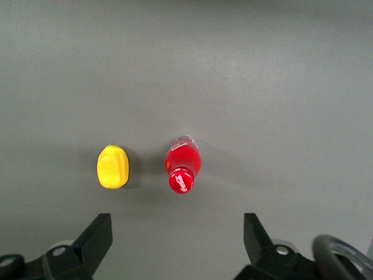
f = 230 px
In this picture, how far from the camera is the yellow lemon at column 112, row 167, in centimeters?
roughly 37.6 cm
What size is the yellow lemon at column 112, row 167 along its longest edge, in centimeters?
roughly 7.5 cm
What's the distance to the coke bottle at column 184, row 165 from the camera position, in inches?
roughly 10.0 in
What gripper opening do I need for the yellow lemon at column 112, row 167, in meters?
roughly 0.053 m
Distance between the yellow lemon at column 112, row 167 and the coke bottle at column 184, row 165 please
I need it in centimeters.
roughly 17.3 cm
